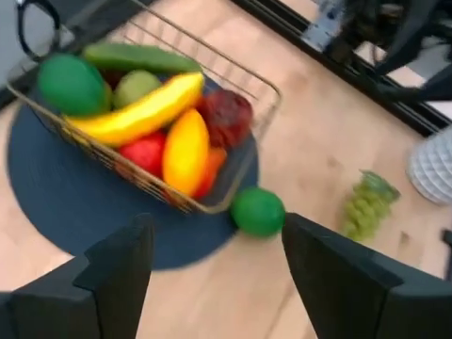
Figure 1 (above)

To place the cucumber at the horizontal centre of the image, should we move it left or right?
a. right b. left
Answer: a. right
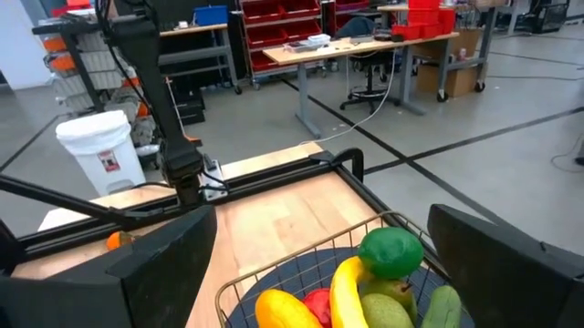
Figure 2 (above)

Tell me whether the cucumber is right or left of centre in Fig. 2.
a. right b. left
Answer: a. right
